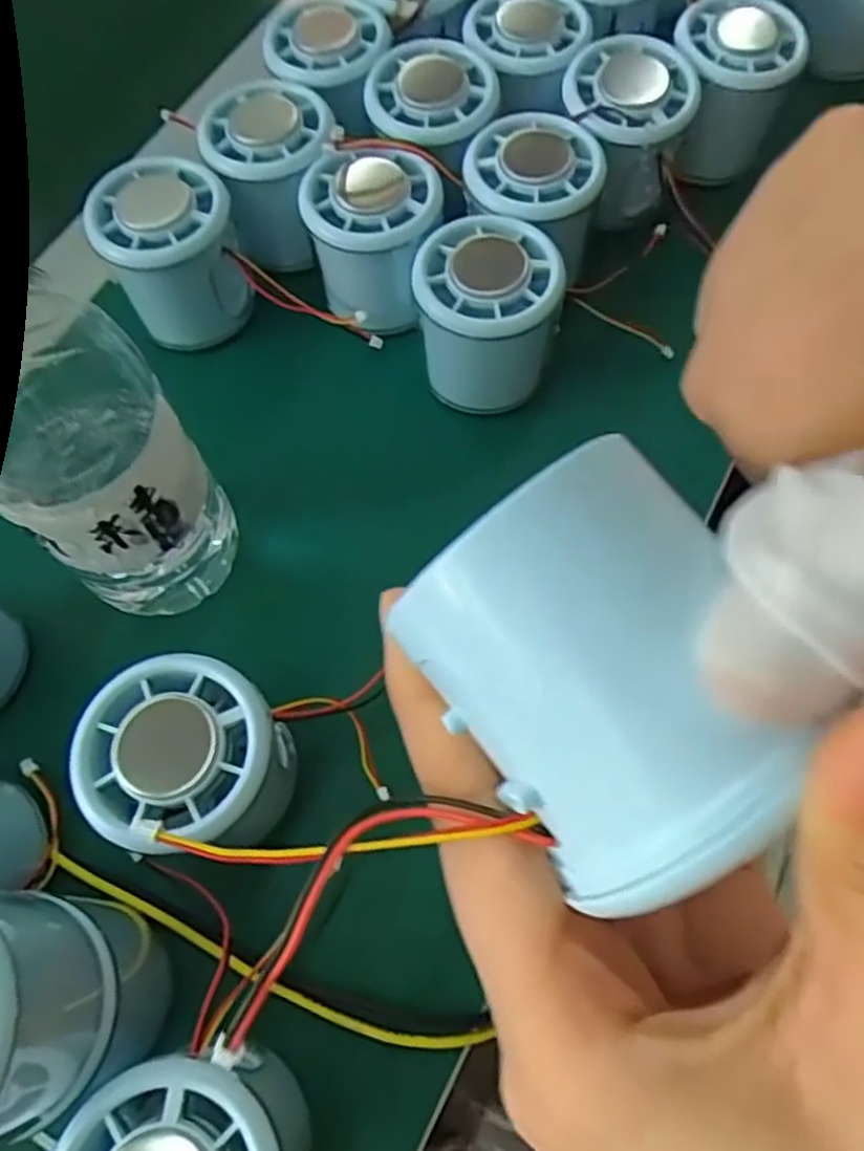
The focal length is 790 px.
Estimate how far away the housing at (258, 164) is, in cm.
35.4
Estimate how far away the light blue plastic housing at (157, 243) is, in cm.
34.4
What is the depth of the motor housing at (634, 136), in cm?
35.6
